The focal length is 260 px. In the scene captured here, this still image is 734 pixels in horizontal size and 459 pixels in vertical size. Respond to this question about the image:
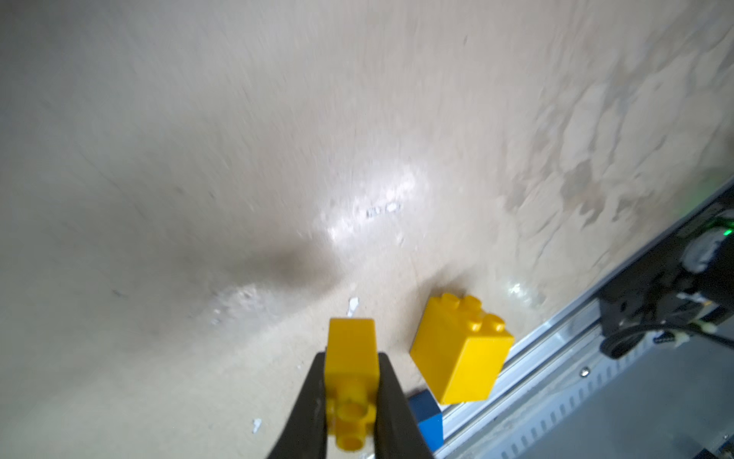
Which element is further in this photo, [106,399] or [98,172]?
[106,399]

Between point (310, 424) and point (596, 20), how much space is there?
0.650 ft

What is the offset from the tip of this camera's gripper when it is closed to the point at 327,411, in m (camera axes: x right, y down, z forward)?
(-0.008, 0.002, -0.017)

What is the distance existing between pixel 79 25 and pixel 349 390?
0.129 m

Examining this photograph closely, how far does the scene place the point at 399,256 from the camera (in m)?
0.134

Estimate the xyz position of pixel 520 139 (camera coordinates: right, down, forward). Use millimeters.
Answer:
(86, -40, 133)

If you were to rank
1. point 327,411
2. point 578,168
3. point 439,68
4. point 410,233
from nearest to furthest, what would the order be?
point 327,411, point 439,68, point 410,233, point 578,168

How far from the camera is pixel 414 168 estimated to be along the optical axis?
121 mm

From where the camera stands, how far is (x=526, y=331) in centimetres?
18.6

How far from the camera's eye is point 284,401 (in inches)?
5.50

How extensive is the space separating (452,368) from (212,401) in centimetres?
11.9

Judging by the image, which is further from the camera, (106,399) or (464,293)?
(464,293)

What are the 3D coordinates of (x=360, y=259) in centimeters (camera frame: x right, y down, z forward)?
(0.3, 1.7, 12.7)

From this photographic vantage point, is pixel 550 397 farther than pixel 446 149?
Yes

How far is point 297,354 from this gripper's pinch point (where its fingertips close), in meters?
0.051

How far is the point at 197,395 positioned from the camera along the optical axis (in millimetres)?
124

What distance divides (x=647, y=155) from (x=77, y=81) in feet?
0.943

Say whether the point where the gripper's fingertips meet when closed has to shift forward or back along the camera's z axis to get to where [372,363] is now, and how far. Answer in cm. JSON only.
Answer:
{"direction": "back", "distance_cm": 1.7}

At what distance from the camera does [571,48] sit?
0.125 m

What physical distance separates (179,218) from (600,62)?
212mm

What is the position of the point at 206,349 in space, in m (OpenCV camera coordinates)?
(-0.068, 0.054, 0.118)

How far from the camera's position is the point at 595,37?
0.127m

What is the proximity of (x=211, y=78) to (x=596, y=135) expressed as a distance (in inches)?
7.74

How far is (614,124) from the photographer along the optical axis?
0.489 feet

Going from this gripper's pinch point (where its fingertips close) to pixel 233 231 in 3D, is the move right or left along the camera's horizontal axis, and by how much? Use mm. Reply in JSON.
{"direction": "left", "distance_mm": 49}

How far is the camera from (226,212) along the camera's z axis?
103 millimetres

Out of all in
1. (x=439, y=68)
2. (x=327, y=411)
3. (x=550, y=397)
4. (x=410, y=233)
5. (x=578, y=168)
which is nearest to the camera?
(x=327, y=411)
